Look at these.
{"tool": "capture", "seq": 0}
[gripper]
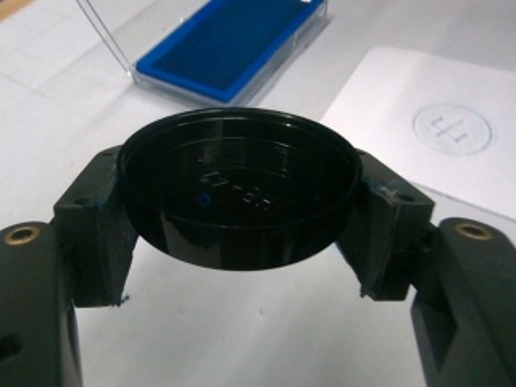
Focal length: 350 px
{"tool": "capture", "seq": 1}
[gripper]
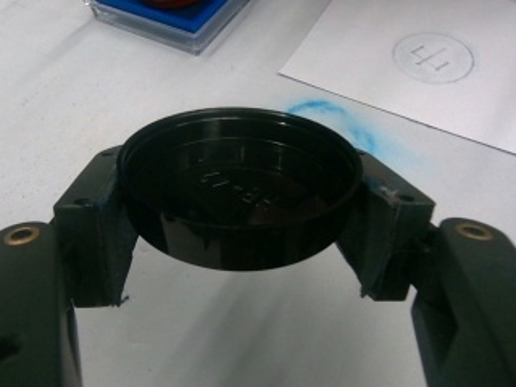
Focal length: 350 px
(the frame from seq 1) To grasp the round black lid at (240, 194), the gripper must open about 58 millimeters.
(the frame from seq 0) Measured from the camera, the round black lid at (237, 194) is 96 millimeters away.
